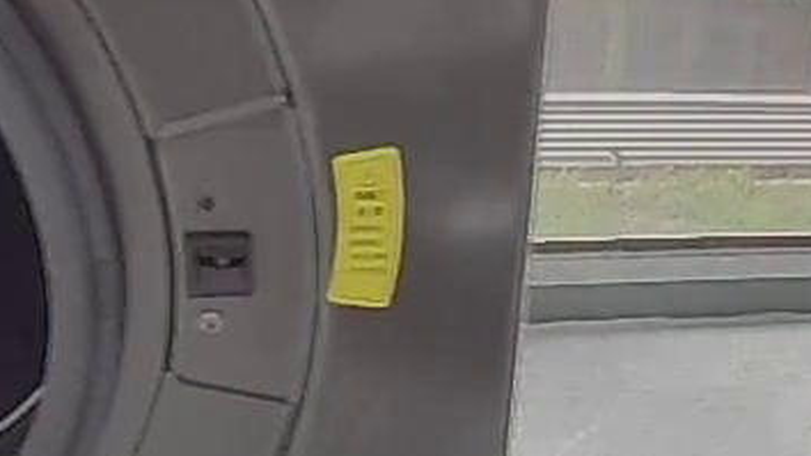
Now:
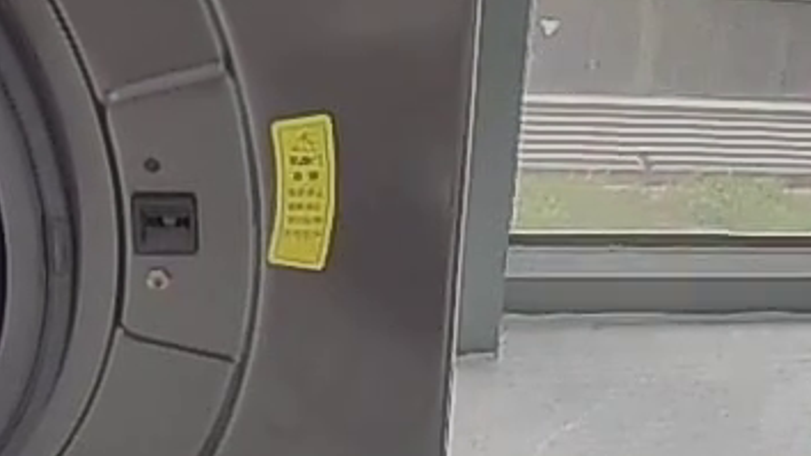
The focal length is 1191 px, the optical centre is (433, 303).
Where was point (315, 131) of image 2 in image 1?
[382, 165]
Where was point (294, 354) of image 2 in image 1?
[352, 393]
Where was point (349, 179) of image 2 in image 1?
[416, 213]
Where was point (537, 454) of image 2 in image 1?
out of view
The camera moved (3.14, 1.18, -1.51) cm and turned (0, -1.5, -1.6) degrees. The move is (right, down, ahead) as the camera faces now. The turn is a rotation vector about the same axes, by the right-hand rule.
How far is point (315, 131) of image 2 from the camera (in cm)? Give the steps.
In image 1: (382, 165)
Lens distortion: small
With the camera's turn undone = (382, 165) rotated by (0, 1.5, 1.6) degrees = (417, 164)
Disparity in x = 417 - 315 = 102 px
Pixels from centre = 417 - 433 = -16 px
Depth = (focal length * move right - pixels from centre * move ahead) / disparity = (1191 * 3.14 - (-16) * (-1.51)) / 102 = (3739.74 - 24.16) / 102 = 3715.58 / 102 = 36.4 cm
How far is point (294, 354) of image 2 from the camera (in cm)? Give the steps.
In image 1: (352, 393)
Lens distortion: small
With the camera's turn undone = (352, 393) rotated by (0, 1.5, 1.6) degrees = (381, 391)
Disparity in x = 381 - 294 = 87 px
Pixels from centre = 381 - 433 = -52 px
Depth = (focal length * move right - pixels from centre * move ahead) / disparity = (1191 * 3.14 - (-52) * (-1.51)) / 87 = (3739.74 - 78.52) / 87 = 3661.22 / 87 = 42.1 cm
